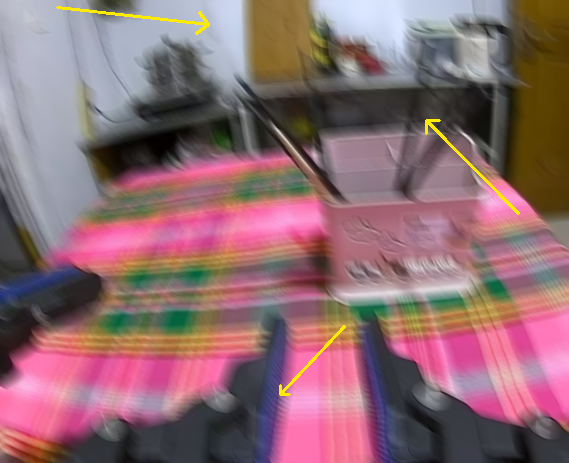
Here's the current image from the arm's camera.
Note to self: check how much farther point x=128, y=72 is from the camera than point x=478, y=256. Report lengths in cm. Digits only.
134.1
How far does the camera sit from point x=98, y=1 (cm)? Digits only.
139.0
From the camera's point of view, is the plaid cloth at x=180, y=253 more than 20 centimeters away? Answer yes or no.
Yes
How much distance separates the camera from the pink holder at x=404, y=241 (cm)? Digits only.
31.8
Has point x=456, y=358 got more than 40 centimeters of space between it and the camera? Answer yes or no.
No
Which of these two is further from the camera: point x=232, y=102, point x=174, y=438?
point x=232, y=102
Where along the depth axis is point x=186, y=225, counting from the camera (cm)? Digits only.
55.0
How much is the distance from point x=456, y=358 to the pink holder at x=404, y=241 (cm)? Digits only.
11.5
